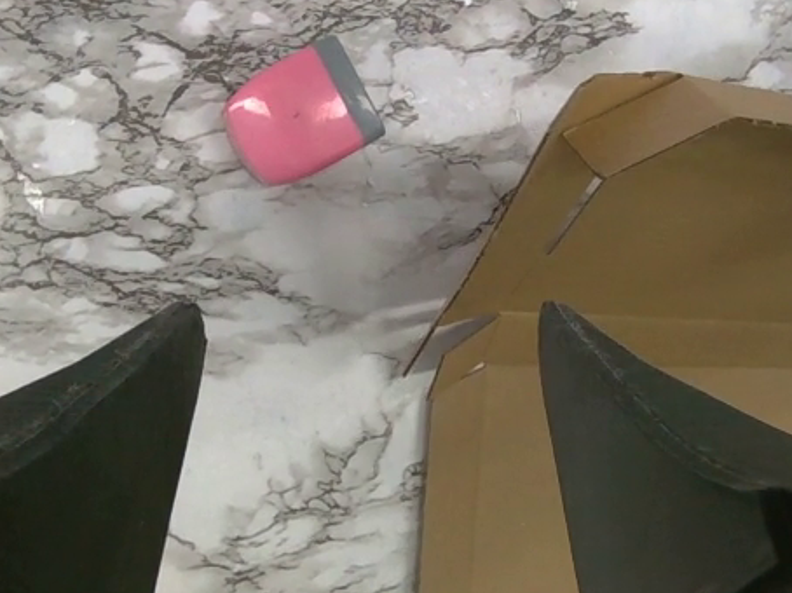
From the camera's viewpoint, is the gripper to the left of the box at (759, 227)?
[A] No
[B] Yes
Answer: B
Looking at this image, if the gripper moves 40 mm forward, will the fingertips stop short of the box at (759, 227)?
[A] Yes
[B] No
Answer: A
